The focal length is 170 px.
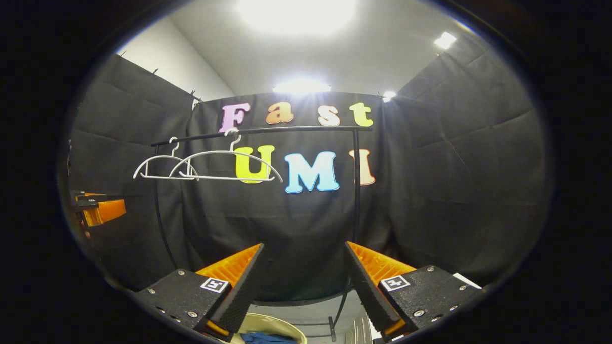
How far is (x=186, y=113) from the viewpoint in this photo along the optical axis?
113.3 cm

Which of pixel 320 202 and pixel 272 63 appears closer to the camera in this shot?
pixel 320 202

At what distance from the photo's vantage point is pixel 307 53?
1774mm

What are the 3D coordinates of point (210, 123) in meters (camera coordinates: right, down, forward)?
(-0.854, -0.490, 1.198)

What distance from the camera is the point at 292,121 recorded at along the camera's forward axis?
3.999ft

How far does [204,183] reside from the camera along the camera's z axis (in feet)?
3.250

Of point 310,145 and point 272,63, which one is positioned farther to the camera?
point 272,63

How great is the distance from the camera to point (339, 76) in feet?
7.376

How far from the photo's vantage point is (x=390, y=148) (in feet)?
3.609

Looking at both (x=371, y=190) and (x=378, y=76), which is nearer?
(x=371, y=190)

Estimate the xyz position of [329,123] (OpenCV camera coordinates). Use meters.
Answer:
(0.184, -0.429, 1.205)

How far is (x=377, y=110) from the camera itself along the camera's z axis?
4.119 feet

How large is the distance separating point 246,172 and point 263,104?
2.355 ft

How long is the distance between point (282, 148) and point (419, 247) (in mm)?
1165

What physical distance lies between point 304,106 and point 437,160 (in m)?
1.095

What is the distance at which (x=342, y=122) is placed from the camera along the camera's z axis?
1.211 metres

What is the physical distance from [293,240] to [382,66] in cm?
285.8
